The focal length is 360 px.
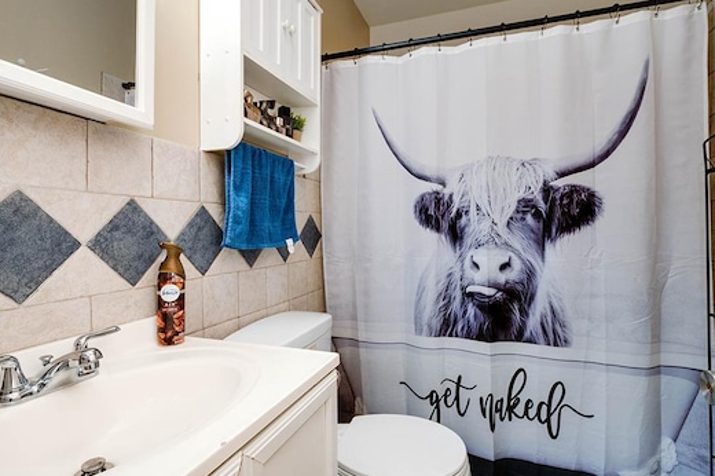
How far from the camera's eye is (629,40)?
50.6 inches

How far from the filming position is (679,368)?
51.3 inches

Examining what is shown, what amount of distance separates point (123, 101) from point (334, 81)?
42.5 inches

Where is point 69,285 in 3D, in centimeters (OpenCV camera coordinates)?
(-60, 10, 77)

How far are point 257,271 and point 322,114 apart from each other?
860mm

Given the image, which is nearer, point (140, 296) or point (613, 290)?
point (140, 296)

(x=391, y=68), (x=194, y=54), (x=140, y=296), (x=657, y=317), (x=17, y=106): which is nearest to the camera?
(x=17, y=106)

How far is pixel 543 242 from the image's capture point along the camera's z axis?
140 cm

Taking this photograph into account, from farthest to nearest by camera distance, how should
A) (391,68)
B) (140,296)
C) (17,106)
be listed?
(391,68)
(140,296)
(17,106)

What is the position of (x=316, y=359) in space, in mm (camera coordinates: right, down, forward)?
(-88, 267, 799)

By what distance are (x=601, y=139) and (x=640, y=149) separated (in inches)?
5.1

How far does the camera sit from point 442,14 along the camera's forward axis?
7.53 ft

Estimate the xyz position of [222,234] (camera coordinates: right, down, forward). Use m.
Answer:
(-0.43, -0.01, 1.15)

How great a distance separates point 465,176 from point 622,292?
2.40ft

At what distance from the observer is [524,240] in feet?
4.65

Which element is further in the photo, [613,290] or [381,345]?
[381,345]

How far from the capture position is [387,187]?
1622mm

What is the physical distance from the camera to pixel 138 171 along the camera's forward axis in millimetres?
892

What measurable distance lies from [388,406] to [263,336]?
853 millimetres

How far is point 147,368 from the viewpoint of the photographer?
79 cm

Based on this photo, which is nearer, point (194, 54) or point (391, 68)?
point (194, 54)

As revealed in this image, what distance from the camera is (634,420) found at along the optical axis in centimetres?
135

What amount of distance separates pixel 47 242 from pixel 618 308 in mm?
1732
